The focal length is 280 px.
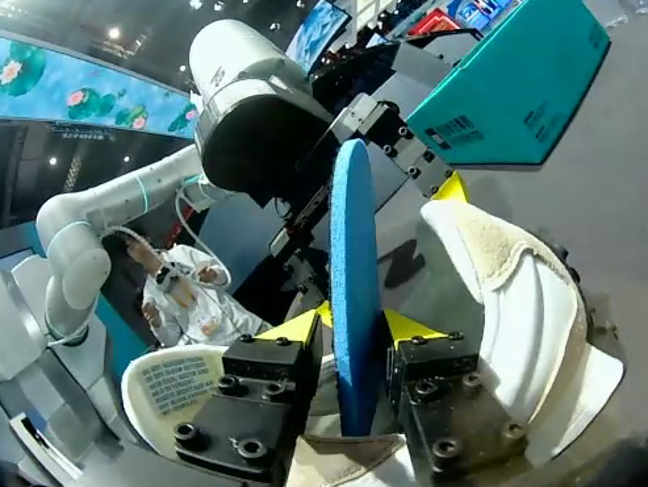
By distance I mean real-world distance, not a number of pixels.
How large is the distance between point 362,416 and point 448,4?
25.672 ft

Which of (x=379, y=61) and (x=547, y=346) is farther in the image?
(x=379, y=61)

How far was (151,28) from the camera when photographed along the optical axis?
3.318m

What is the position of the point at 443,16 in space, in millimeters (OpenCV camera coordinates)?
(2807, -5450, 4620)

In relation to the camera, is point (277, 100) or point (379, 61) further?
point (379, 61)

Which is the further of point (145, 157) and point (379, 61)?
point (145, 157)

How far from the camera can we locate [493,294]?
7.4 cm

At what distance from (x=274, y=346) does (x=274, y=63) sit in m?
0.214

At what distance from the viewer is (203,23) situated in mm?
3916

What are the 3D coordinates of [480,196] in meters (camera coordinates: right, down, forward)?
(0.211, -0.060, 0.332)

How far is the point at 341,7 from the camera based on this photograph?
5.059 m

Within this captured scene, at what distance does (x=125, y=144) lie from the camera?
15.372ft

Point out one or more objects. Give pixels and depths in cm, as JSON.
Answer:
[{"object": "insole", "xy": [354, 265], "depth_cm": 9.6}]

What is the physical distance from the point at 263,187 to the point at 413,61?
2.287 ft

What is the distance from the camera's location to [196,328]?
1.350m

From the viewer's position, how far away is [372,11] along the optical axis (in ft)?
17.035

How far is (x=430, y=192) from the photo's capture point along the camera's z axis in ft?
0.436

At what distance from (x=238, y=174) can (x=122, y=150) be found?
6.640 m
